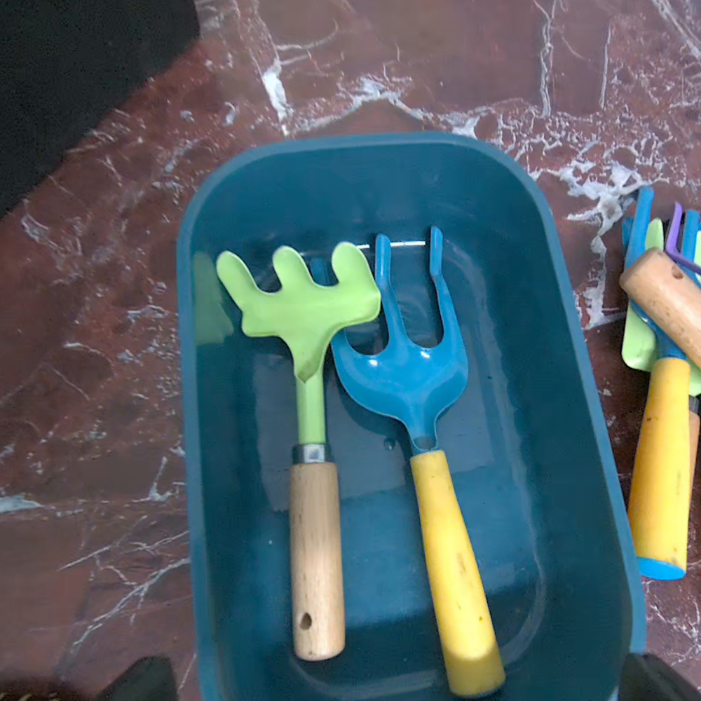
The wooden handle at pixel [316, 559] sits, compared with the storage box at pixel [547, 353], to the left in the photo.
Horizontal move in the image needed to bring the wooden handle at pixel [316, 559] to the yellow handle at pixel [456, 573]: right.
The way the storage box at pixel [547, 353] must go, vertically in the frame, to land at the yellow handle at pixel [456, 573] is down.
In this shot, the vertical image direction of the wooden handle at pixel [316, 559] with respect to the storage box at pixel [547, 353] is down.
